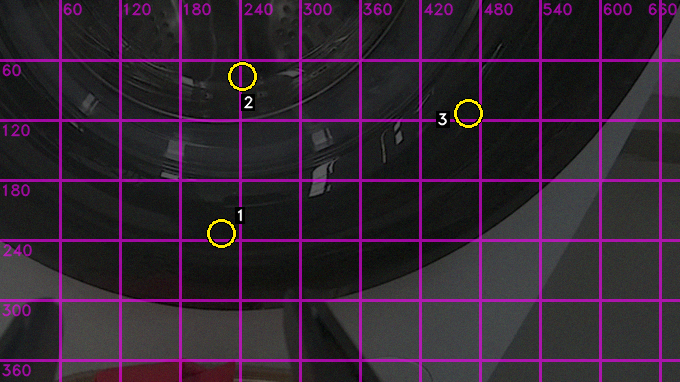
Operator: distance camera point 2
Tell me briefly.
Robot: Point 2 has a depth from the camera of 37.1 cm.
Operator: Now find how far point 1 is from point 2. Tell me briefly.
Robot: A string stretched from point 2 to point 1 would measure 10.4 cm.
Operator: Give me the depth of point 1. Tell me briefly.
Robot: The range from the camera to point 1 is 37.8 cm.
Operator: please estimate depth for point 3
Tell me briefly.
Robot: From the lens, point 3 is about 37.7 cm away.
